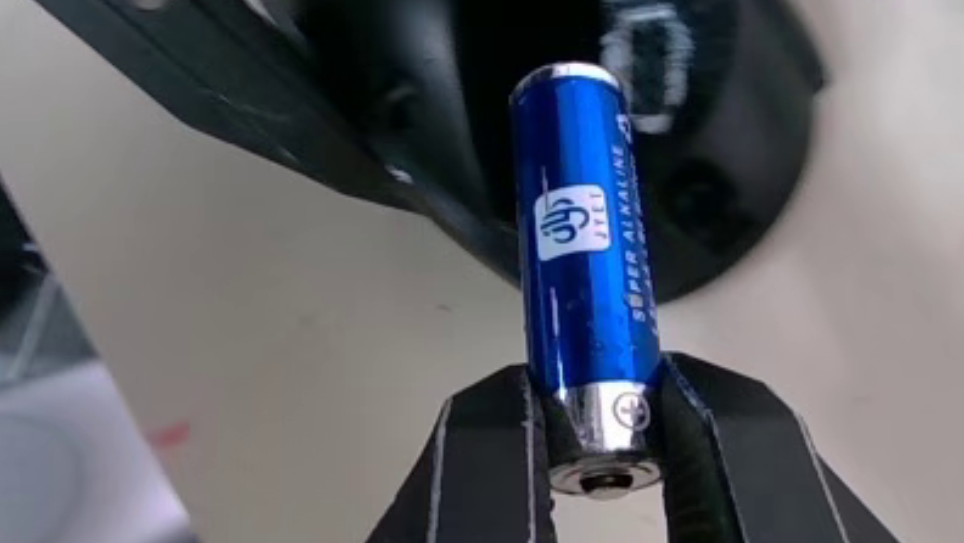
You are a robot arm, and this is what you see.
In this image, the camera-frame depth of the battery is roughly 98 millimeters.
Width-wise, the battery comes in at 14 millimeters.
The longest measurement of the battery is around 48 millimeters.
